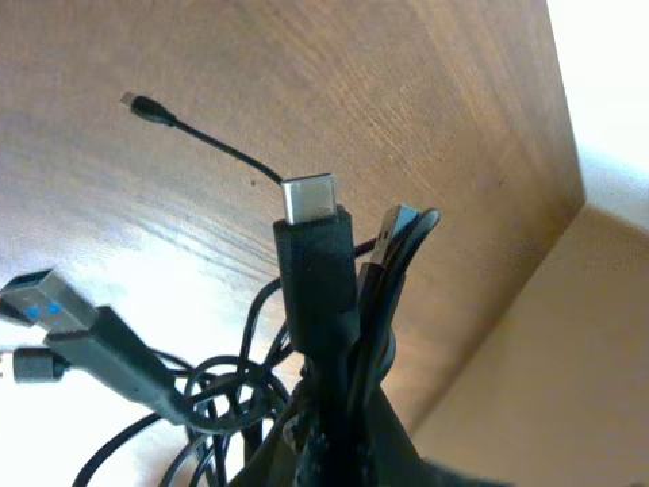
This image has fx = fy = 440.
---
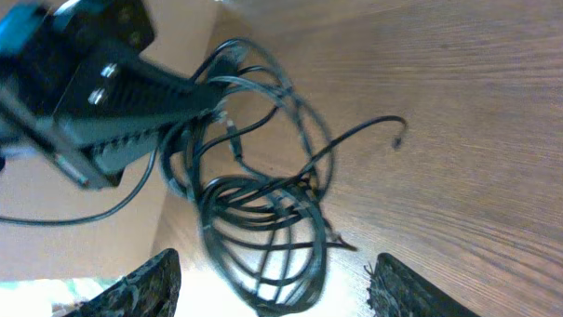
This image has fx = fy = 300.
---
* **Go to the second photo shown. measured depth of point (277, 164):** 0.512m
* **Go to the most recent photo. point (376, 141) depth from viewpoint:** 0.376m
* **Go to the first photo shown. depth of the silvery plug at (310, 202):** 0.076m
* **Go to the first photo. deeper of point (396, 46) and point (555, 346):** Point (555, 346)
